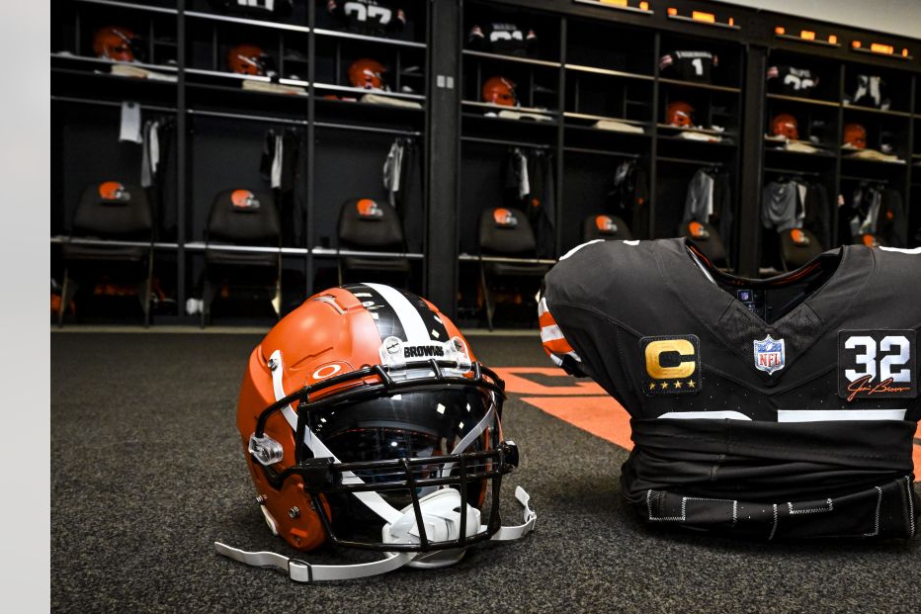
The helmet chin strap at (399,532) and the point at (907,305) are 59.7 cm apart.
The distance from the white helmet chin cup at (435,527) to the point at (915,333) is 55.8 cm.
From where the picture was taken, the black football jersey at (774,377) is about 111.9 cm away.
The z-distance from the camera to the orange football helmet at (373,436) is 101.5 cm.
The orange football helmet at (373,436) lies at a distance from the black football jersey at (774,377) of about 43.8 cm.
Straight-line distance, the point at (883,532) to the point at (620,360): 34.9 cm.
